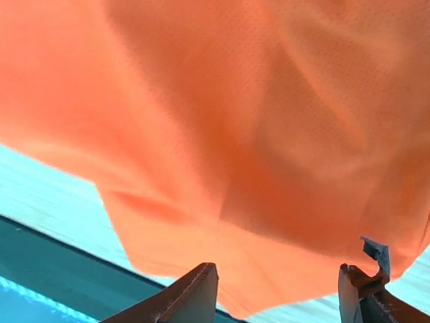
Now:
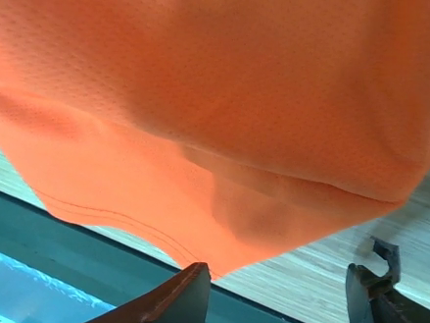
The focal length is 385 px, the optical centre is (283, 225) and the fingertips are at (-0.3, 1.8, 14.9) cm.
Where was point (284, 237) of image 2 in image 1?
[313, 287]
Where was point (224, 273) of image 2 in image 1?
[255, 311]
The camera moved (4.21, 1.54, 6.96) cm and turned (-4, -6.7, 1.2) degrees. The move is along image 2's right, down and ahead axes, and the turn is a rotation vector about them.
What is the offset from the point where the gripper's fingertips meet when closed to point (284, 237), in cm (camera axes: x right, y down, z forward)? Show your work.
In image 1: (313, 287)
Lens distortion: small
Without the rotation = (313, 287) rotated by (4, 6.7, -1.2) degrees = (359, 259)
Disparity in x = 359 - 284 = 75 px
Pixels from centre = 359 - 283 = 76 px
Depth = (focal length * move right - pixels from centre * move ahead) / disparity = (385 * 4.21 - 76 * 6.96) / 75 = (1620.85 - 528.96) / 75 = 1091.89 / 75 = 14.6 cm
Right of the camera = (x - centre x) * depth / focal length = (284 - 283) * 14.6 / 385 = 0.0 cm
Down from the camera = (y - centre y) * depth / focal length = (237 - 225) * 14.6 / 385 = 0.5 cm
Offset = (right, down, depth) - fingertips = (0.0, 0.5, 14.6) - (-0.3, 1.8, 14.9) = (0.3, -1.3, -0.3) cm
Would the fingertips close on that exact spot? maybe
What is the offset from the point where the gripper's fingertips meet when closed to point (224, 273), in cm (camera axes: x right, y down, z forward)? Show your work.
In image 1: (255, 311)
Lens distortion: small
Without the rotation = (255, 311) rotated by (4, 6.7, -1.2) degrees = (302, 283)
Disparity in x = 302 - 224 = 78 px
Pixels from centre = 302 - 283 = 19 px
Depth = (focal length * move right - pixels from centre * move ahead) / disparity = (385 * 4.21 - 19 * 6.96) / 78 = (1620.85 - 132.24) / 78 = 1488.61 / 78 = 19.1 cm
Right of the camera = (x - centre x) * depth / focal length = (224 - 283) * 19.1 / 385 = -2.9 cm
Down from the camera = (y - centre y) * depth / focal length = (273 - 225) * 19.1 / 385 = 2.4 cm
Offset = (right, down, depth) - fingertips = (-2.9, 2.4, 19.1) - (-0.3, 1.8, 14.9) = (-2.6, 0.6, 4.2) cm
Would the fingertips close on that exact spot? no
